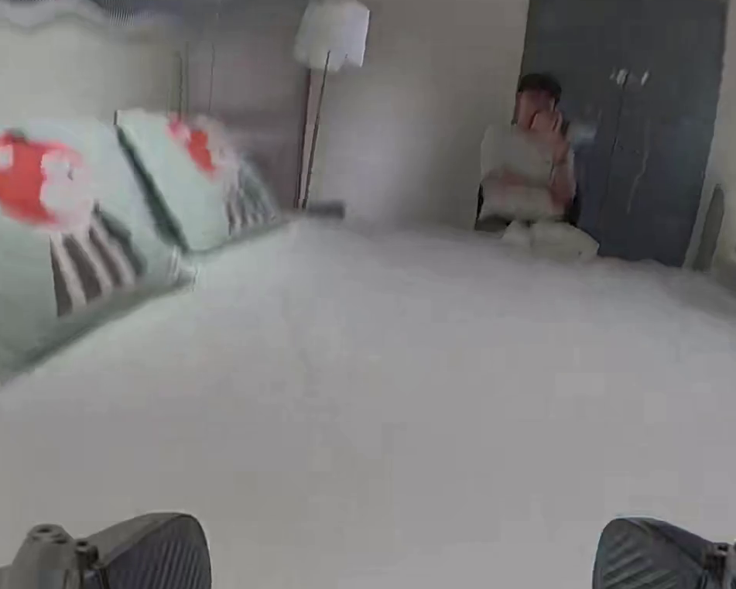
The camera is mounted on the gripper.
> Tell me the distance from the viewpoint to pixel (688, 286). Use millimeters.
1095
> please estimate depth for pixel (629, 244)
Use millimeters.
2707
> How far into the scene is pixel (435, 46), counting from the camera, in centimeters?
255.7
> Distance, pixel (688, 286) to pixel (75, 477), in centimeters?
146.8
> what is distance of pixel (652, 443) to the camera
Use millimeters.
423
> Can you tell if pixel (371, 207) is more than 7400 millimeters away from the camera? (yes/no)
No
